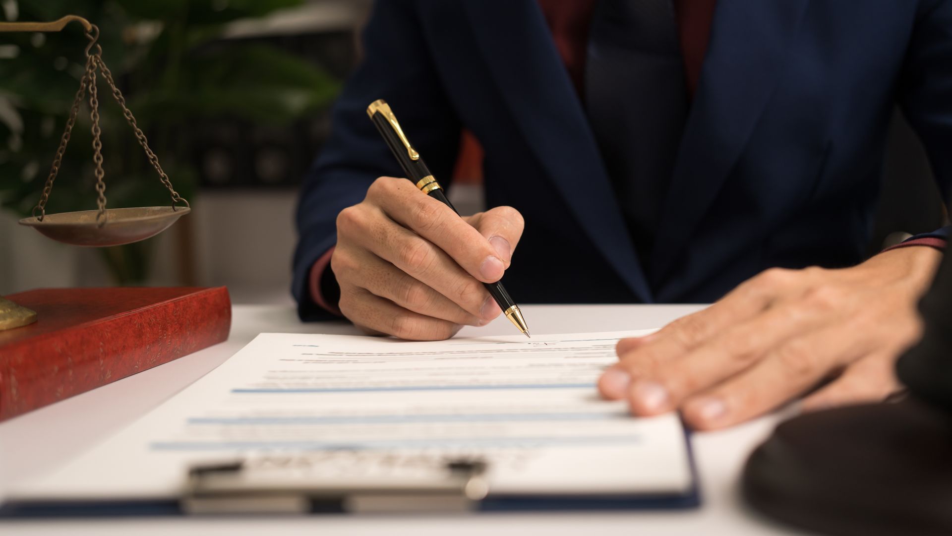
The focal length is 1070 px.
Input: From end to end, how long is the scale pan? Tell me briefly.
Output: 6.9 cm or so.
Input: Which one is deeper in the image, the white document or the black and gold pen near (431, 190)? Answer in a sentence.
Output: The black and gold pen is the farther one.
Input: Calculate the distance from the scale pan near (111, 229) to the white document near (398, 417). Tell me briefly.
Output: Roughly 14.9 cm.
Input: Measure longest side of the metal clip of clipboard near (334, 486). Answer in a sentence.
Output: I'd put the metal clip of clipboard near (334, 486) at 8.8 cm.
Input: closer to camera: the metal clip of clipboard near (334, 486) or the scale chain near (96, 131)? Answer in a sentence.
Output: The closer one is the metal clip of clipboard.
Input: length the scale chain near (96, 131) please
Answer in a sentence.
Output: That's around 9.0 cm.
